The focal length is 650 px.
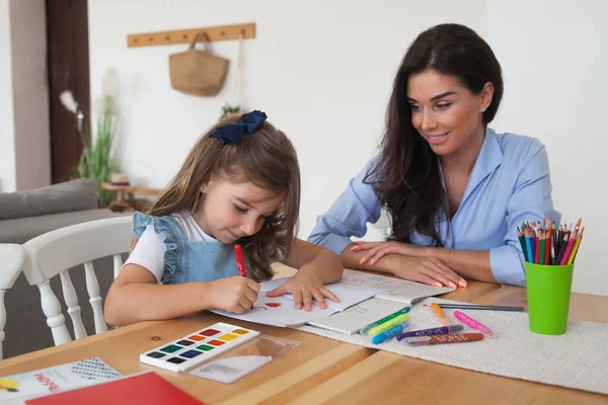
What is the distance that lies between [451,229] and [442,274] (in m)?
0.32

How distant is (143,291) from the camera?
113cm

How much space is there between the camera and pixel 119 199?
209 inches

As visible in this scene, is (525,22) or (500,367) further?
(525,22)

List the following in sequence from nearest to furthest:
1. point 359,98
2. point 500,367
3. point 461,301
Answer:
point 500,367, point 461,301, point 359,98

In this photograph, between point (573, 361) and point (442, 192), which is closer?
point (573, 361)

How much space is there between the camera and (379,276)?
150cm

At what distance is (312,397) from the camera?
0.80 metres

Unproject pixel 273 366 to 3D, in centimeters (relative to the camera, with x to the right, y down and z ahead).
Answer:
(-4, 23, 90)

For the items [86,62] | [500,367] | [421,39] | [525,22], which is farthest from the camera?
[86,62]

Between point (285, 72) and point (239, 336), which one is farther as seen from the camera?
point (285, 72)

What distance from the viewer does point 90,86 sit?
5.94m

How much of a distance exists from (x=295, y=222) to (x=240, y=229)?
0.59ft

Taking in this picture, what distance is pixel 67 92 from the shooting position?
622cm

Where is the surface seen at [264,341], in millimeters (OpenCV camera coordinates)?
(-60, 215, 1002)

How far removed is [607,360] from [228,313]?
0.60 m

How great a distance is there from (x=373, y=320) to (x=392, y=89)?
0.85 meters

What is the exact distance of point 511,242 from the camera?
5.06 ft

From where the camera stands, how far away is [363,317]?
112 cm

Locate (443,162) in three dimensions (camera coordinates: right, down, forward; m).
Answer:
(0.39, -0.11, 1.83)

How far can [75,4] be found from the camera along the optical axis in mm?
6043

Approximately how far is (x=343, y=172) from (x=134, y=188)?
195cm

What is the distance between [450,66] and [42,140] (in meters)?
5.61
